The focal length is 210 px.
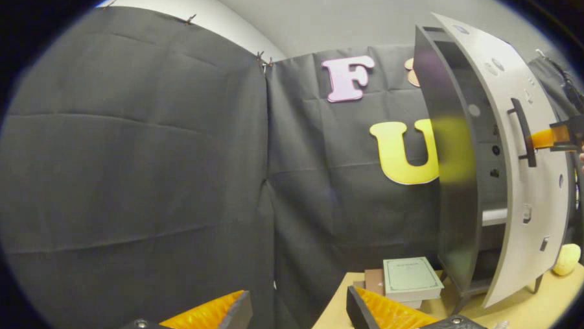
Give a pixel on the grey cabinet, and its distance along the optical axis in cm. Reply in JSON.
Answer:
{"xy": [455, 180], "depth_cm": 47.3}

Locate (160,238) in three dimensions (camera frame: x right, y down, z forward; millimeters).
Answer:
(-399, 236, 493)

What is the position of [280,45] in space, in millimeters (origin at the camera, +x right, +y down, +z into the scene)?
(-174, -1905, 2467)

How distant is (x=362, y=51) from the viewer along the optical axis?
1.042m

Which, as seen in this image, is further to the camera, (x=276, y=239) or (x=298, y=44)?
(x=298, y=44)

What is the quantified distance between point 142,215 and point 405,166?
3.289ft

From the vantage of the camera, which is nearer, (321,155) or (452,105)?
(452,105)

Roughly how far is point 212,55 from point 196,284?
3.639 feet

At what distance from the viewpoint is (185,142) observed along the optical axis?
0.659m

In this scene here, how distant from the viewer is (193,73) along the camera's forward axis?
0.724 m

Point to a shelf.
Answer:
[494,215]

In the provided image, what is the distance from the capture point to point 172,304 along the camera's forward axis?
16.83 inches

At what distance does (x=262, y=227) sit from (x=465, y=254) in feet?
2.764

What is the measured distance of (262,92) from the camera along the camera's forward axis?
1173 mm

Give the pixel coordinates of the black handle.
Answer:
[525,130]

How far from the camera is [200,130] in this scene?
0.731 metres

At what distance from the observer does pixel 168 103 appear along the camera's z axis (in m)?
0.610

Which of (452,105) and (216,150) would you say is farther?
(216,150)

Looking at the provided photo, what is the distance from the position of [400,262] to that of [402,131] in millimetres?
641

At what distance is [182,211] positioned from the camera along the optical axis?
59.1cm
